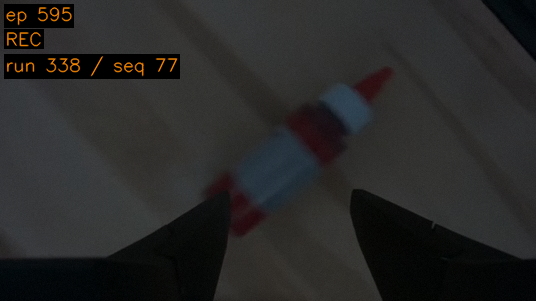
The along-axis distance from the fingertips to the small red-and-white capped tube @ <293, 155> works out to 3.1cm.
